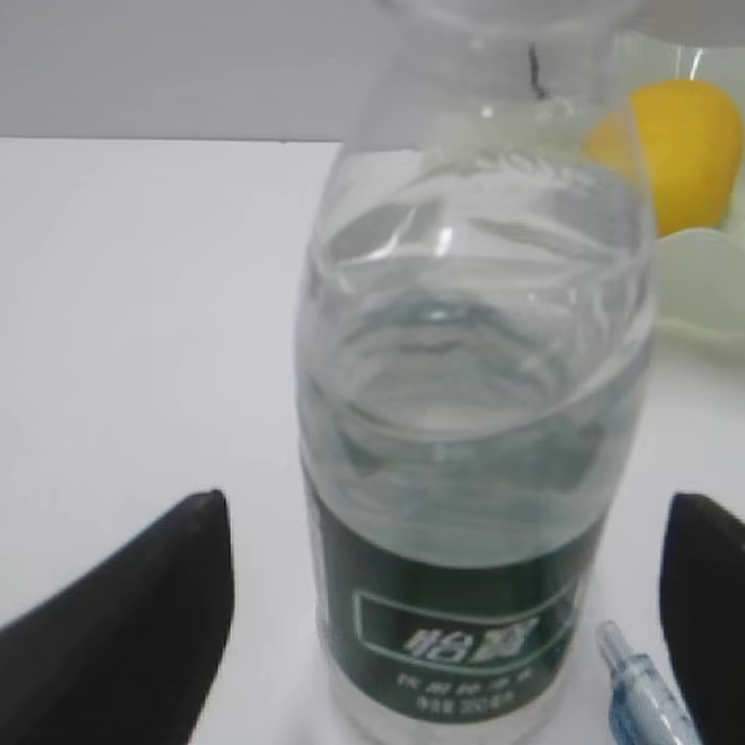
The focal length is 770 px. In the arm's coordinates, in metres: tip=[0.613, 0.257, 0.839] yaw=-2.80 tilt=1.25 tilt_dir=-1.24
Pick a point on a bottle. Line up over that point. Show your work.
Bottle: at (477, 463)
Going straight down, the gripper lands at: (444, 568)
Error right in the picture ≈ 0.003 m
Error up in the picture ≈ 0.005 m
Picture right, in the arm's axes = (cos(yaw), sin(yaw)) = (cos(-2.80), sin(-2.80)) = (-0.942, -0.335)
Picture up, in the arm's axes = (-sin(yaw), cos(yaw)) = (0.335, -0.942)
Move = error right · picture right + error up · picture up = 0.003 · (-0.942, -0.335) + 0.005 · (0.335, -0.942) = (-0.001, -0.006) m
Target = tip + move = (0.613, 0.257) + (-0.001, -0.006) = (0.612, 0.251) m
Length of the move = √((-0.001)² + (-0.006)²) = 0.006 m
Lined up to begin with (within 0.02 m)? 0.006 < 0.02, so yes
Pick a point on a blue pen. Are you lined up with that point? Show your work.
Blue pen: at (648, 714)
Going straight down, the gripper lands at: (444, 568)
Error right in the picture ≈ 0.050 m
Error up in the picture ≈ 0.013 m (measured parallel to the ground, though from here the point appears below the landing spot)
Picture right, in the arm's axes = (cos(yaw), sin(yaw)) = (cos(-2.80), sin(-2.80)) = (-0.942, -0.335)
Picture up, in the arm's axes = (-sin(yaw), cos(yaw)) = (0.335, -0.942)
Move = error right · picture right + error up · picture up = 0.050 · (-0.942, -0.335) + 0.013 · (0.335, -0.942) = (-0.043, -0.029) m
Target = tip + move = (0.613, 0.257) + (-0.043, -0.029) = (0.570, 0.228) m
Length of the move = √((-0.043)² + (-0.029)²) = 0.052 m
Lined up (within 0.02 m)? 0.052 ≥ 0.02, so no
